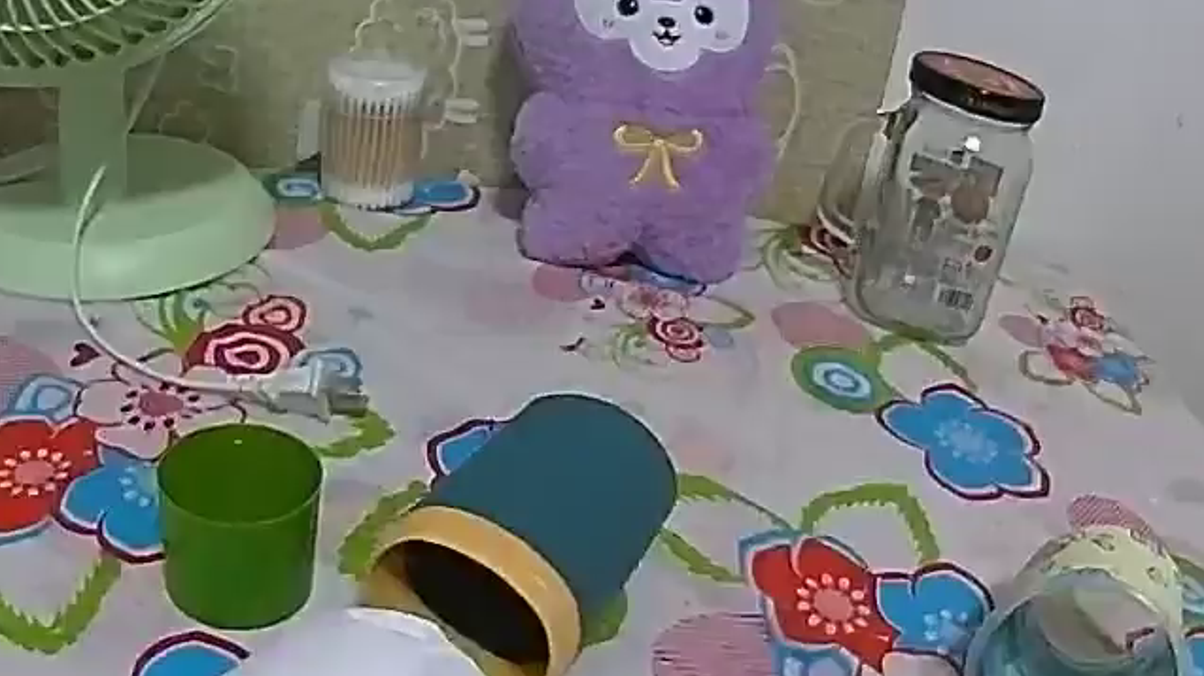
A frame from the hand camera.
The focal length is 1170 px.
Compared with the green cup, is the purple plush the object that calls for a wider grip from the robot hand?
yes
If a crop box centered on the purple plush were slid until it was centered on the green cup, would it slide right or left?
left
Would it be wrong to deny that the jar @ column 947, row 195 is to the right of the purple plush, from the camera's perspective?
yes
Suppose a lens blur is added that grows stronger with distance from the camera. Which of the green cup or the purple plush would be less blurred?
the green cup
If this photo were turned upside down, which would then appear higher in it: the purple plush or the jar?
the jar
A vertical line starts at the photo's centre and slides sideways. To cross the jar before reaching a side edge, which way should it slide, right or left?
right
